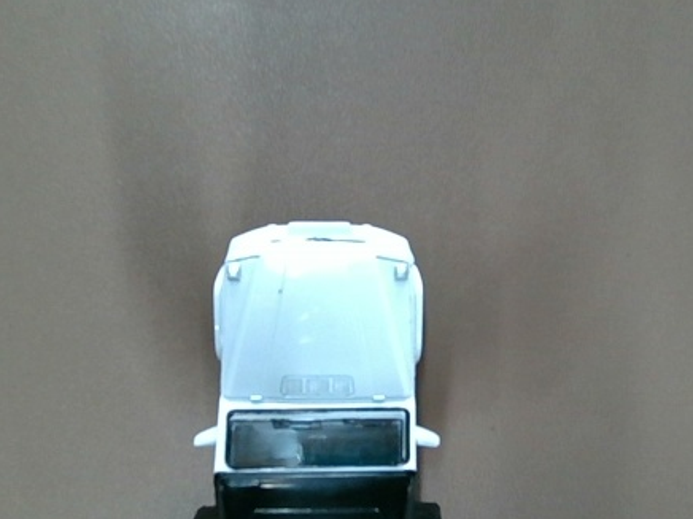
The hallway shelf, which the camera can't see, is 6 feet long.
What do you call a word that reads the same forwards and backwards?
A palindrome
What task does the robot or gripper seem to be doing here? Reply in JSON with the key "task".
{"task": "approaching or handling a toy vehicle"}
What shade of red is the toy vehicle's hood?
It isn't red; it's white.
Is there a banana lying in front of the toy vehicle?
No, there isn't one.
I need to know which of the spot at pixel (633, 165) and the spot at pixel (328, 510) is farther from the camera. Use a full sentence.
Looking at the spot at pixel (633, 165) and the spot at pixel (328, 510), the one further back is the spot at pixel (633, 165).
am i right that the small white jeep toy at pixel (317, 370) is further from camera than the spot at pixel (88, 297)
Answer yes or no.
No.
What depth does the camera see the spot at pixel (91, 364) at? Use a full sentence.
The spot at pixel (91, 364) has a depth from the camera of 172 millimetres.
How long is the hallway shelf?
The hallway shelf is 6 feet long.
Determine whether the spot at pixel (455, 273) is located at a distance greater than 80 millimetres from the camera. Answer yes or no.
Yes.
